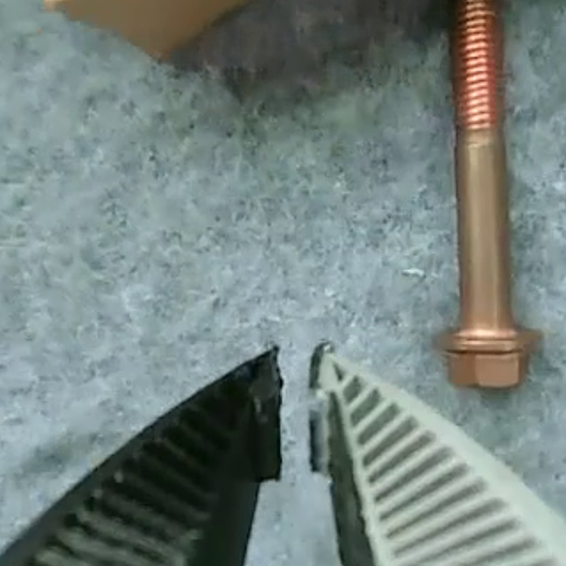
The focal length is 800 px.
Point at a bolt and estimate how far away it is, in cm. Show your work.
Position in the image: (478, 183)
Endpoints: (487, 387), (498, 4)
Span in pixels = √((498 - 487)² + (387 - 4)²) = 383 px
Real span ≈ 7.4 cm
Distance = focal length · real span / span in pixels = 800 · 7.4 / 383 = 15.5 cm
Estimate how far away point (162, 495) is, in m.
0.098
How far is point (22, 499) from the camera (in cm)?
17.4
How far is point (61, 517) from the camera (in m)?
0.092
